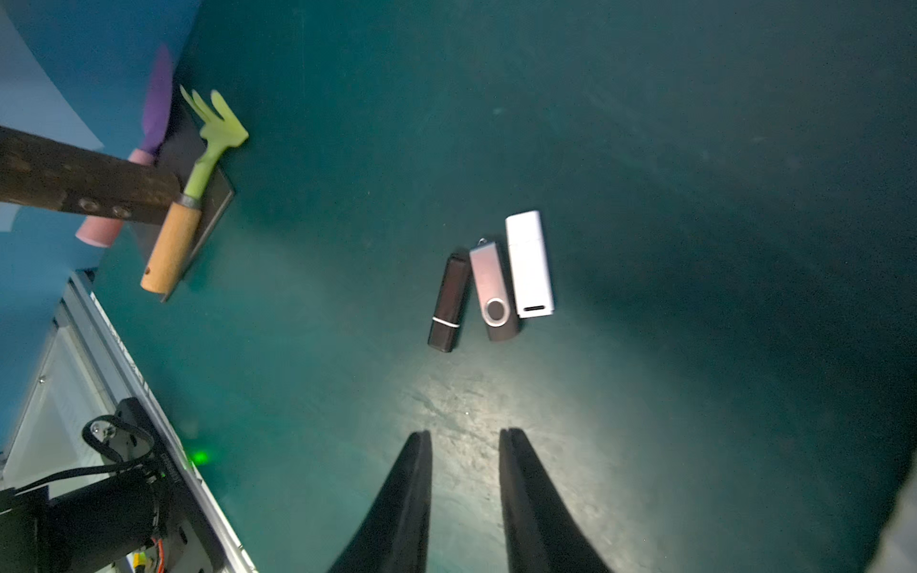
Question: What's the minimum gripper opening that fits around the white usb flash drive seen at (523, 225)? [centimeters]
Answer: 2.1 cm

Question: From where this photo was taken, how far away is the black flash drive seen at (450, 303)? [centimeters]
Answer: Roughly 20.1 cm from the viewpoint.

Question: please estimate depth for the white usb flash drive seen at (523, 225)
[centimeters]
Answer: Maybe 19.0 cm.

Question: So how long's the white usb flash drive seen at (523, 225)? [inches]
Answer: close to 2.2 in

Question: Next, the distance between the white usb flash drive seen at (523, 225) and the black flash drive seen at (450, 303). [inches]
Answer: Straight line: 2.5 in.

